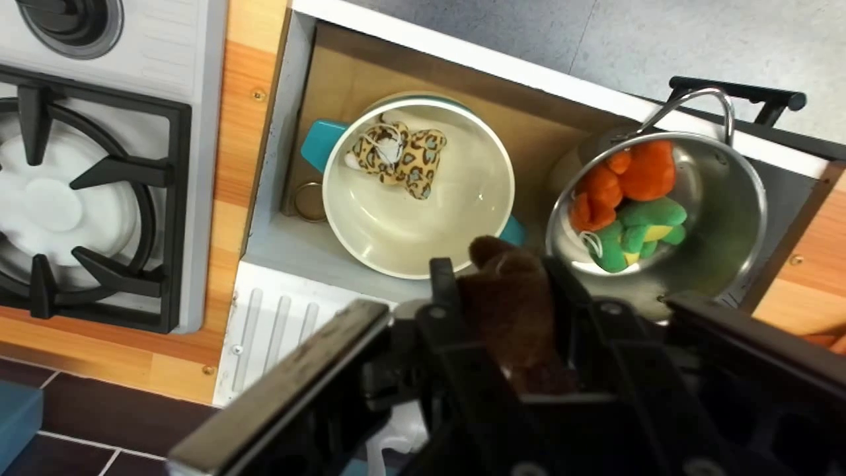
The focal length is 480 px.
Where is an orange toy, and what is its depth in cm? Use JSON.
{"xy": [636, 176], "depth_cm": 30.1}
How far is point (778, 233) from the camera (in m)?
0.31
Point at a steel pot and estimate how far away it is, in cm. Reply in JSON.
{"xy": [718, 190], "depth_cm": 31.1}
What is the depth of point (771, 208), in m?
0.30
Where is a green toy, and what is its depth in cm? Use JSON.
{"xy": [650, 220], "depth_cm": 31.6}
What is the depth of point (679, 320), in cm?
12.1
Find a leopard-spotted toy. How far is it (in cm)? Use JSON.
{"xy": [394, 153], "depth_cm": 33.0}
